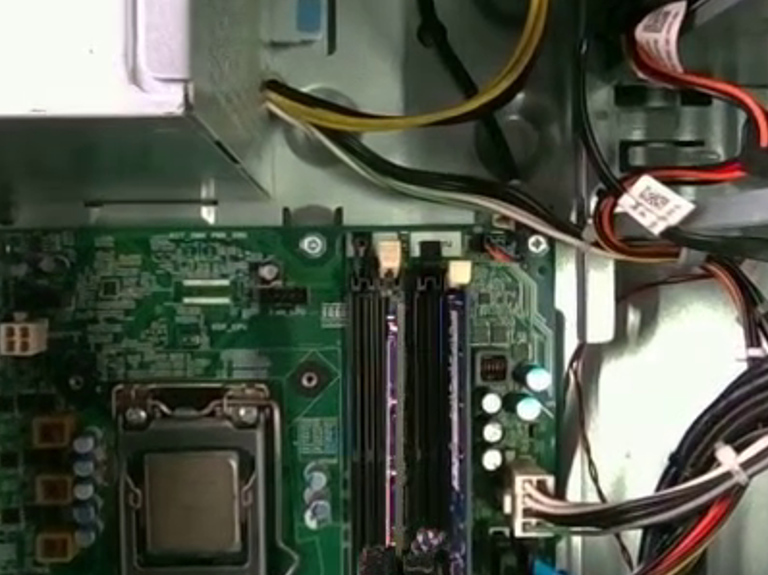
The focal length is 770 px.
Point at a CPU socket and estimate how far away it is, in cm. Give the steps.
Location: (197, 444)
Edges: (120, 493), (267, 493)
Size in the image = 267 - 120 = 147 px
True size ~ 4.6 cm
Distance from the camera = focal length * true size / size in the image = 770 * 4.6 / 147 = 24.1 cm
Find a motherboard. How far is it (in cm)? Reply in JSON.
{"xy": [126, 444], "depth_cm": 24.1}
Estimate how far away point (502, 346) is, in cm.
24.9
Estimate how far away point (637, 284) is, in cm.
26.4
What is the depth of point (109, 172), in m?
0.17
